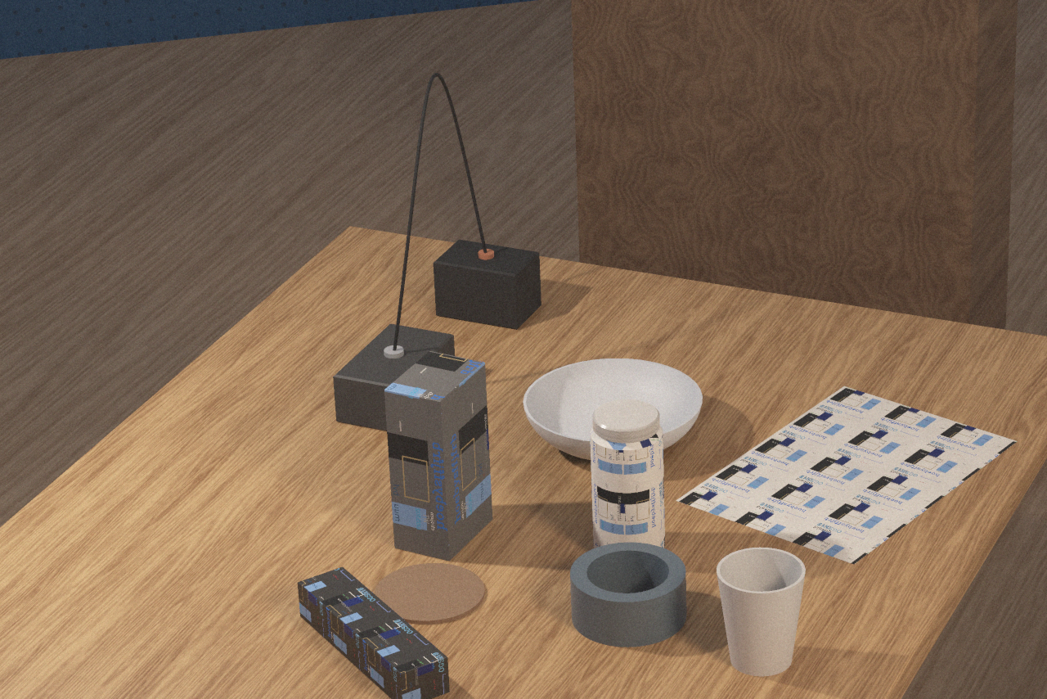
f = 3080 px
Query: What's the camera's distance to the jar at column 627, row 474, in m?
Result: About 2.9 m from the camera.
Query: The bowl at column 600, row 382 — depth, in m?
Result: The camera is 3.2 m from the bowl at column 600, row 382.
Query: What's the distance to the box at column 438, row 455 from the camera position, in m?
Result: It's about 2.9 m away.
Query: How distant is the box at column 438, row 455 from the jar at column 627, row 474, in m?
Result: ~0.2 m
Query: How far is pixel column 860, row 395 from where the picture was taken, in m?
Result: Depth: 3.2 m.
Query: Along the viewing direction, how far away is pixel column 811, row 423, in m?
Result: Maybe 3.2 m.
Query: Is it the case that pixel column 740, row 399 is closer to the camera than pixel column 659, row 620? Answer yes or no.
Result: no
